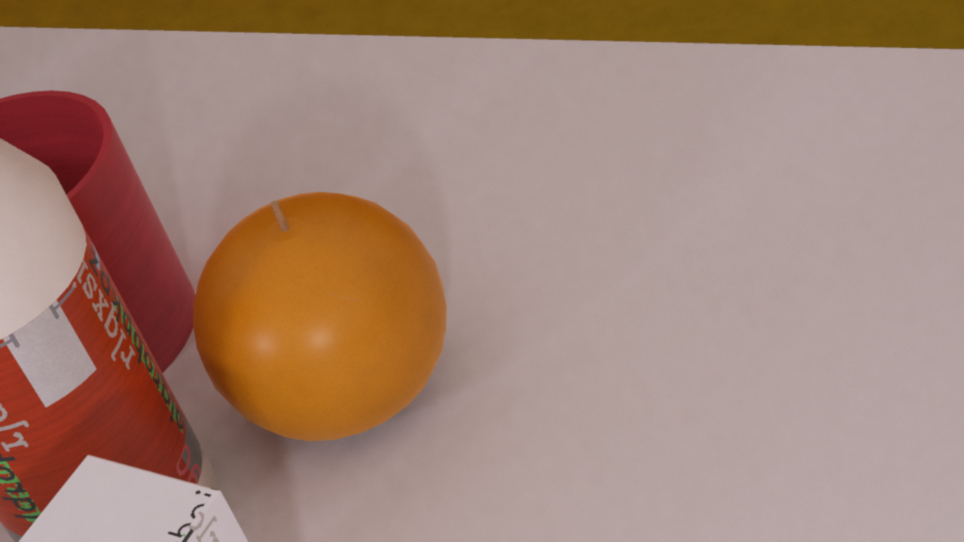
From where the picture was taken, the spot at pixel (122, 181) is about 48 centimeters away.
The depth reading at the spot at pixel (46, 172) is 38 centimeters.
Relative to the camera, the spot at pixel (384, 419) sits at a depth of 44 centimeters.
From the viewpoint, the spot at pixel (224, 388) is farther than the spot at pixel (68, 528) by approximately 9 centimeters.
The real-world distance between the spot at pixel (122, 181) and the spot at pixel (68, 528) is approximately 17 centimeters.
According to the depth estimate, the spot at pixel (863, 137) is 51 centimeters from the camera.
